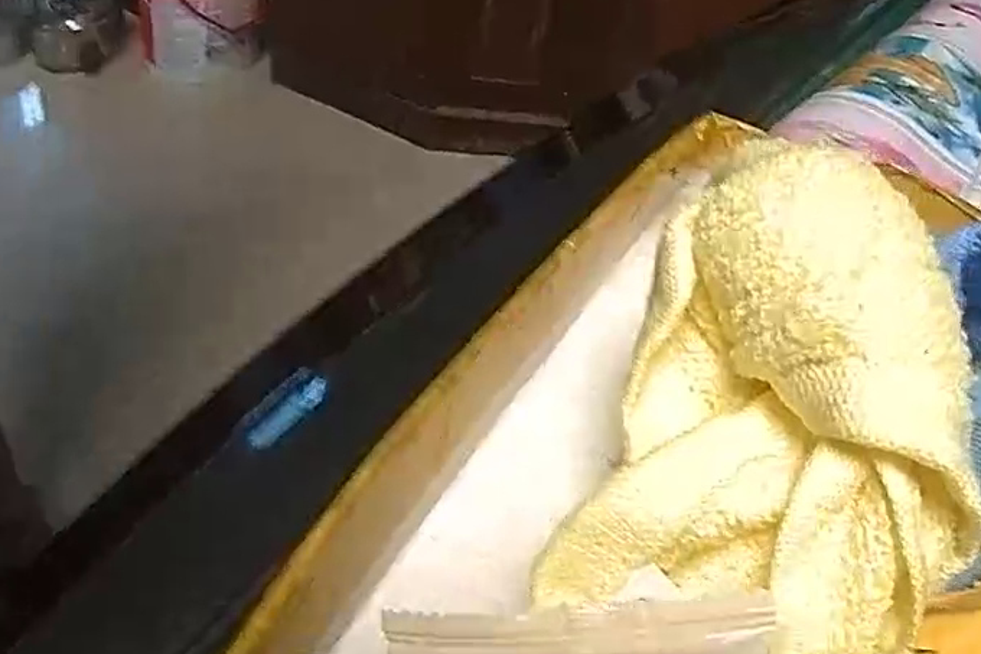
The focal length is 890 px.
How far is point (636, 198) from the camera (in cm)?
25.5
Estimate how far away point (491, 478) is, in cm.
20.7
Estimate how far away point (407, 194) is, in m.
1.505
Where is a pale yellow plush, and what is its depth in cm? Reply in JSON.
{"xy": [795, 400], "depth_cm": 15.1}
